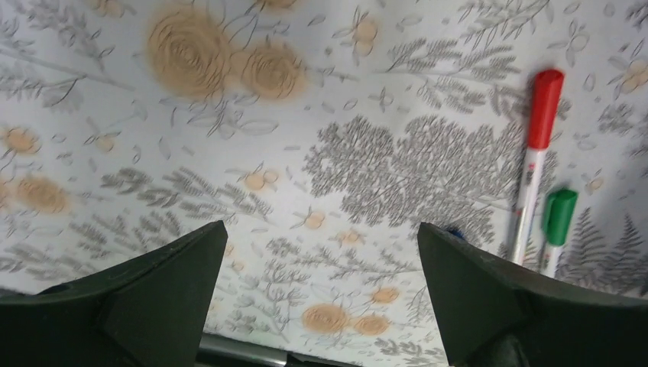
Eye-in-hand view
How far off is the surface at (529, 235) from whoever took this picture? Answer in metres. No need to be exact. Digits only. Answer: 0.22
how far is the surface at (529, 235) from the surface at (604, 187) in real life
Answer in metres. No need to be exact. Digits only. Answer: 0.05
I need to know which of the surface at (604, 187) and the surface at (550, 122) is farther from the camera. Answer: surface at (604, 187)
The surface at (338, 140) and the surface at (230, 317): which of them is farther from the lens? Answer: surface at (230, 317)
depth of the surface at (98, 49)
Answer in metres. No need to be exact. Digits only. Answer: 0.16
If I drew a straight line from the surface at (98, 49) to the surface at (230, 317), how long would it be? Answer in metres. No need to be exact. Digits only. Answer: 0.21
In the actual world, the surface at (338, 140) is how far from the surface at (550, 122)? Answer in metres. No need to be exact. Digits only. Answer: 0.11
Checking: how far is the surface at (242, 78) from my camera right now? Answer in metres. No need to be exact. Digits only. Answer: 0.17
